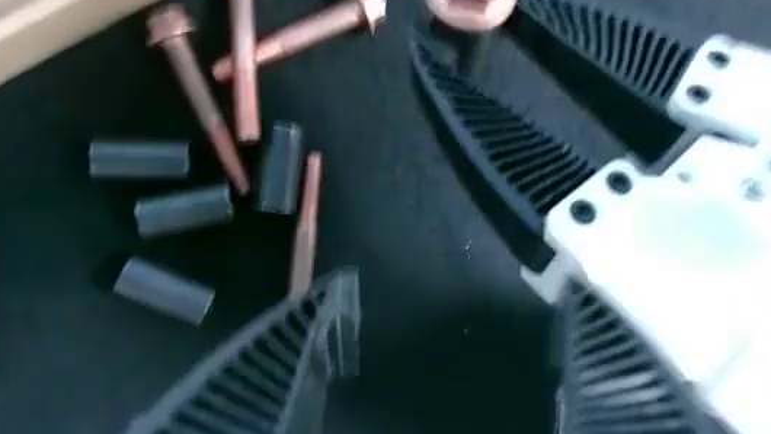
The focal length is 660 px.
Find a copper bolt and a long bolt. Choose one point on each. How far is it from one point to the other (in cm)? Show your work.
Copper bolt: at (168, 24), depth ≈ 25.9 cm
Long bolt: at (306, 230), depth ≈ 26.8 cm
Gap across the image ≈ 9.7 cm
Depth gap = 26.8 - 25.9 = 0.9 cm
Straight-line distance = sqrt(gap across the image^2 + depth gap^2) = sqrt(9.7^2 + 0.9^2) = 9.7 cm
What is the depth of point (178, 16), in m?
0.26
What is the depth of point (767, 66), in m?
0.17
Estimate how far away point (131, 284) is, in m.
0.26
